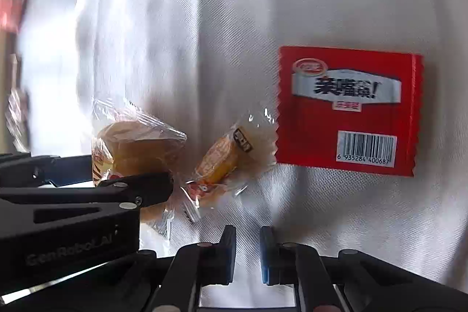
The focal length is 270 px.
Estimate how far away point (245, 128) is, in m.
0.156
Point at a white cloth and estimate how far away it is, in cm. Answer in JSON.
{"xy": [187, 11], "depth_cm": 15.0}
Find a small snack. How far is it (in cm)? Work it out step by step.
Position in the image: (240, 156)
Endpoints: (213, 145), (246, 185)
Apparent span = √((246 - 213)² + (185 - 145)²) = 52 px
Actual span ≈ 3.1 cm
Depth = focal length × actual span / apparent span = 270 × 3.1 / 52 = 16.1 cm
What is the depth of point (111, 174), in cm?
15.3
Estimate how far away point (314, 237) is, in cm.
15.7
